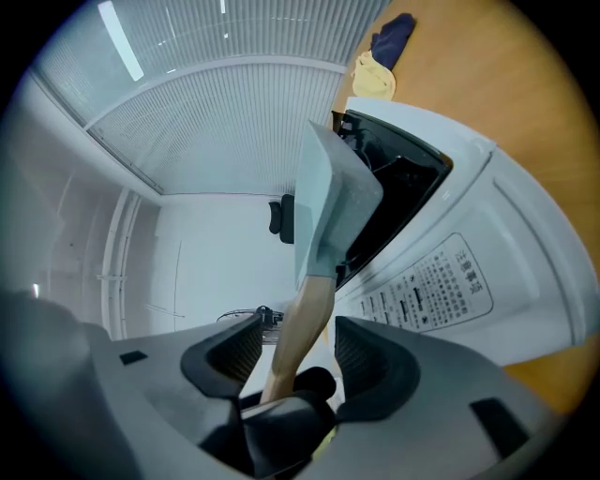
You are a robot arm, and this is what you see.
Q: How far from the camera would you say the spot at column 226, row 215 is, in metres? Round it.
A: ~1.25 m
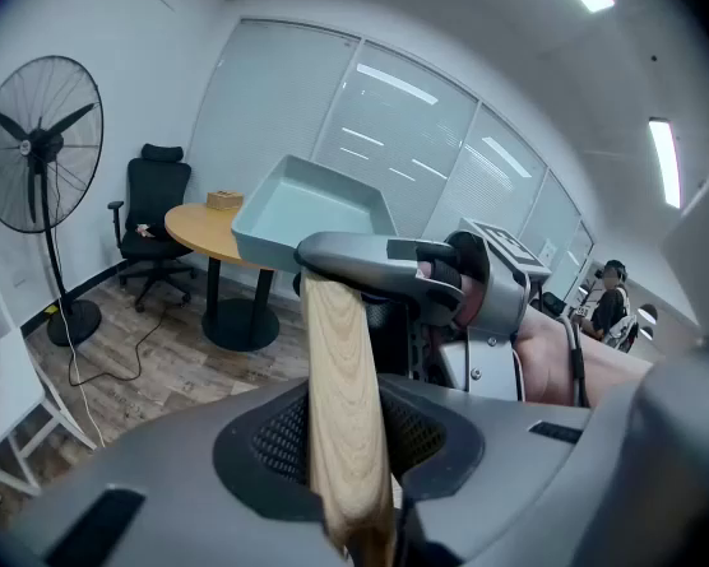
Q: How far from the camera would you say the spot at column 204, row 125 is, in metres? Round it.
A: ~0.96 m
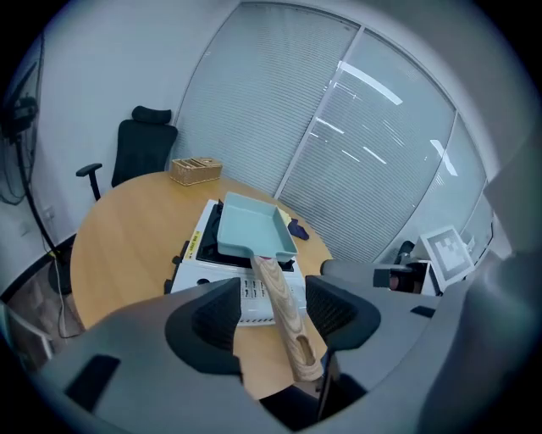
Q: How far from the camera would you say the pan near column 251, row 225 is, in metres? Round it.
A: ~0.31 m
